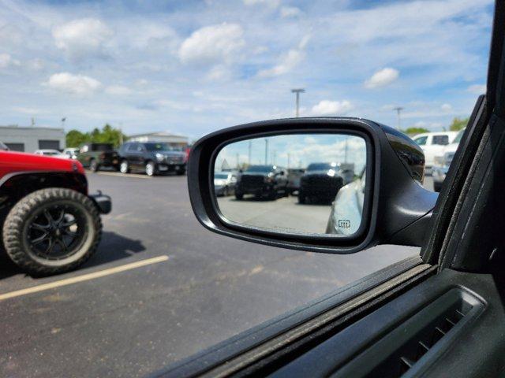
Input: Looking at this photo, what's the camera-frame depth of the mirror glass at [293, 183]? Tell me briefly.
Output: Maybe 0.624 metres.
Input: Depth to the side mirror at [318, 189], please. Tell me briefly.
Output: The depth is 0.575 metres.
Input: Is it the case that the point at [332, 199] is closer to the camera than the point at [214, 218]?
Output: Yes.
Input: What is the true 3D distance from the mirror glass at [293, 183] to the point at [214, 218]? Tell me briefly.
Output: approx 0.138 metres
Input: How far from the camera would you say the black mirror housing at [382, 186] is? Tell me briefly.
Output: Close to 0.526 metres.
